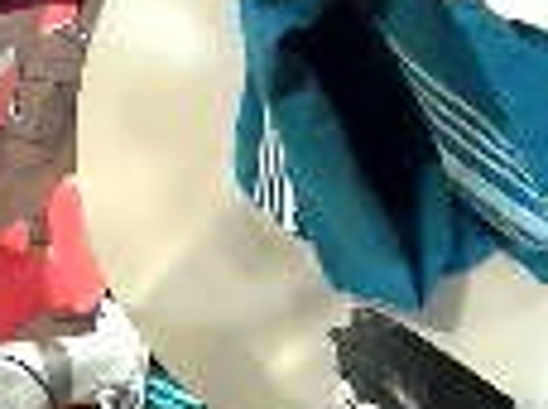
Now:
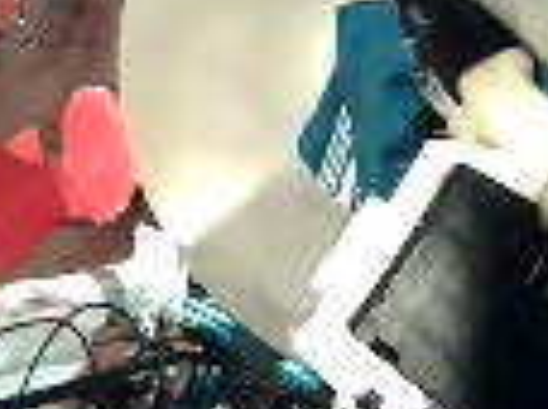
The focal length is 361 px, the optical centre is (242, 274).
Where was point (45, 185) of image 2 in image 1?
[31, 275]
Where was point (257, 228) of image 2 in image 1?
[205, 281]
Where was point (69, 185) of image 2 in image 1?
[55, 277]
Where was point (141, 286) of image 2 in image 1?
[98, 362]
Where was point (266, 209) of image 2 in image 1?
[213, 257]
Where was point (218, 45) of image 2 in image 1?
[161, 95]
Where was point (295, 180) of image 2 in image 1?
[241, 218]
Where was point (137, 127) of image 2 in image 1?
[89, 190]
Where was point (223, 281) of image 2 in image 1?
[174, 349]
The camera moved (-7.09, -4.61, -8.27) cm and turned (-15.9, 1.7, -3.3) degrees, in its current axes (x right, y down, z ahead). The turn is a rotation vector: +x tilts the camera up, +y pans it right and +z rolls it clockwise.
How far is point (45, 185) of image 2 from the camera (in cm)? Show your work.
Same point in image 1: (31, 275)
Lens distortion: too large to triangulate
Depth ≈ 116.3 cm
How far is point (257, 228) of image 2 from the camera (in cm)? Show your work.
Same point in image 1: (205, 281)
Lens distortion: small
Without the rotation = (205, 281) rotated by (15.9, -1.7, 3.3) degrees = (195, 176)
Shift in x = 195 - 257 = -62 px
Pixels from centre = 195 - 242 = -47 px
Depth = (focal length * move right - pixels from centre * move ahead) / shift = (361 * (-7.09) - (-47) * (-8.27)) / (-62) = (-2559.49 - 388.69) / (-62) = -2948.18 / (-62) = 47.6 cm
